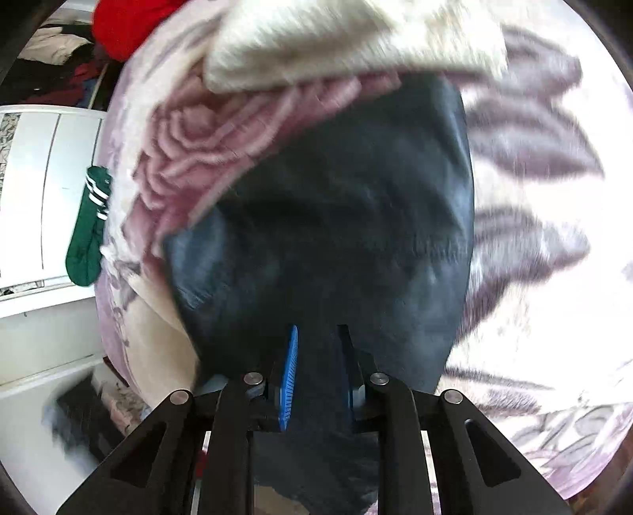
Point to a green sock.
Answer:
[87, 229]

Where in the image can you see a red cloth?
[131, 23]

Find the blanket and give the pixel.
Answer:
(533, 158)

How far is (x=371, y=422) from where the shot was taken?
0.069m

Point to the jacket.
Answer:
[336,221]

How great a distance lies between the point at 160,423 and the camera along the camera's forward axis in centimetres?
5.5
